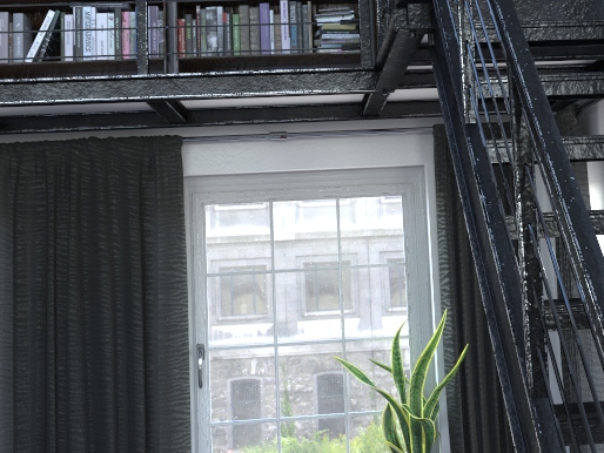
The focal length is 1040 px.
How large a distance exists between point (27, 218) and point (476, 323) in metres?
2.06

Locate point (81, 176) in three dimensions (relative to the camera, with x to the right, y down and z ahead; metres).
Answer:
(-0.99, -0.23, 4.84)

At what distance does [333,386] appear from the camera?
5051 mm

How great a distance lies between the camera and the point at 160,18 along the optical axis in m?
4.67

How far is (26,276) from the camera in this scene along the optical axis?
4.81m

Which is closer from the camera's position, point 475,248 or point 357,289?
point 475,248

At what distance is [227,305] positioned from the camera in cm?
506

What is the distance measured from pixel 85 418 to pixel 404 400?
1419mm

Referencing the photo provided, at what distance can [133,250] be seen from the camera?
479cm

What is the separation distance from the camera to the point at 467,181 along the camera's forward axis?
2.41 meters

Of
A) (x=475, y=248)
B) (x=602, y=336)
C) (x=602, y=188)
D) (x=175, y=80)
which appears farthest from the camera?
(x=602, y=188)

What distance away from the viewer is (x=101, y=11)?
477 cm

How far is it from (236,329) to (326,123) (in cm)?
105

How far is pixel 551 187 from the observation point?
151 centimetres

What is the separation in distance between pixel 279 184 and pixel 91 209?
0.87 metres

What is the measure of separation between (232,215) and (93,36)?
3.48 ft

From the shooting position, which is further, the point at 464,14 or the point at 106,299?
the point at 106,299

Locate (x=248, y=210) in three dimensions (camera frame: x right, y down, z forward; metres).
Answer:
(-0.25, -0.08, 5.07)

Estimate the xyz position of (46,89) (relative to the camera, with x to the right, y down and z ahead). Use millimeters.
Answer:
(-957, -519, 4015)

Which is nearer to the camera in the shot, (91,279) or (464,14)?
(464,14)

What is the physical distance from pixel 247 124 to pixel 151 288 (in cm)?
86

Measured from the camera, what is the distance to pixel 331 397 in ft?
16.6

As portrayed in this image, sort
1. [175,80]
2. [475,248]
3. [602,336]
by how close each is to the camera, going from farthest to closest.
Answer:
[175,80]
[475,248]
[602,336]
